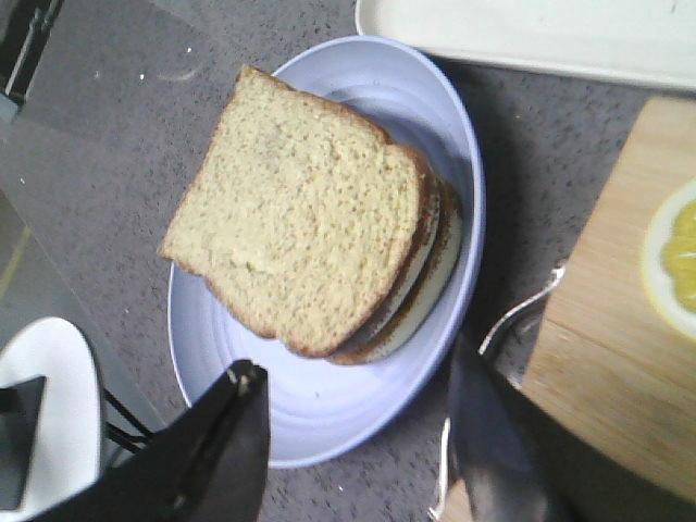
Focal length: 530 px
Operator: Suppose the planner flips the frame vertically. Which side, left or right, holds the light wooden cutting board @ (612, 370)?
1. left
2. right
Robot: 2
Operator: Would taping a card over the right half of the image leave the light wooden cutting board @ (612, 370) mostly uncovered?
1. no
2. yes
Robot: 1
